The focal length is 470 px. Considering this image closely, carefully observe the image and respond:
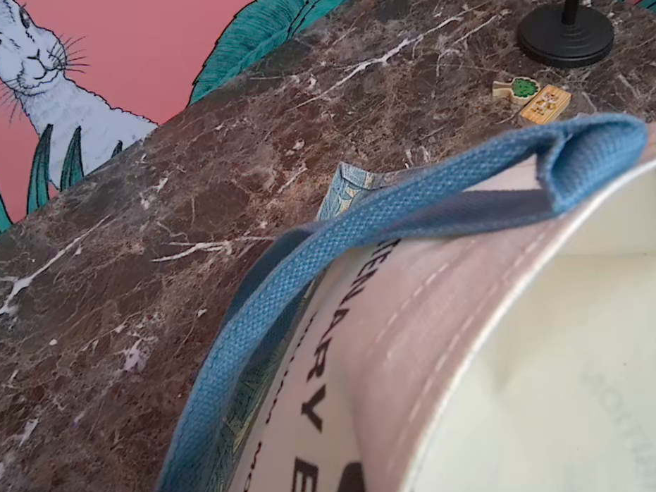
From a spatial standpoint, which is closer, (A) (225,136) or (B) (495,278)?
(B) (495,278)

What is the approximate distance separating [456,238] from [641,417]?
0.152 metres

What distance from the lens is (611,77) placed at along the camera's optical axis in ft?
1.730

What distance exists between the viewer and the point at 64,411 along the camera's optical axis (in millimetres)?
427

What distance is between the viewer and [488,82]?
0.557m

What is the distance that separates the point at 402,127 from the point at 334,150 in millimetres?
84

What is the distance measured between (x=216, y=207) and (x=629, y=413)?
42.6cm

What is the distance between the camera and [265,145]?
0.565 meters

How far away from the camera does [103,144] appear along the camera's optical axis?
58.9 centimetres

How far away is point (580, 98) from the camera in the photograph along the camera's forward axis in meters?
0.518

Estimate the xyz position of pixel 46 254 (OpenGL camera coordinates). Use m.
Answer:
(-0.292, -0.006, -0.531)

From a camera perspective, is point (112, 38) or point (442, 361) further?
point (112, 38)

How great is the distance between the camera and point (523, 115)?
0.500 m

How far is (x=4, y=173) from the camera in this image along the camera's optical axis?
538 millimetres

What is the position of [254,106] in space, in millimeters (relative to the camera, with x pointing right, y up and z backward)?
(-92, 168, -611)

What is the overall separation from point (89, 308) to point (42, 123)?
0.202 metres

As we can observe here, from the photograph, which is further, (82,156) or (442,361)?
(82,156)

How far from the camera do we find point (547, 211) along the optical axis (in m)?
0.088

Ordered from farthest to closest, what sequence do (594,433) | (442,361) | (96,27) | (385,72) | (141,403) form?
(385,72), (96,27), (141,403), (594,433), (442,361)

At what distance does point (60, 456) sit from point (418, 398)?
41.4 cm

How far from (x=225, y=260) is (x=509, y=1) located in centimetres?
52.2

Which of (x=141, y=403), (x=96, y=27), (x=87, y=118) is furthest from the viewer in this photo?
(x=87, y=118)

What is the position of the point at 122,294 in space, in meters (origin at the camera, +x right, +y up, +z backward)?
(-0.194, -0.042, -0.482)
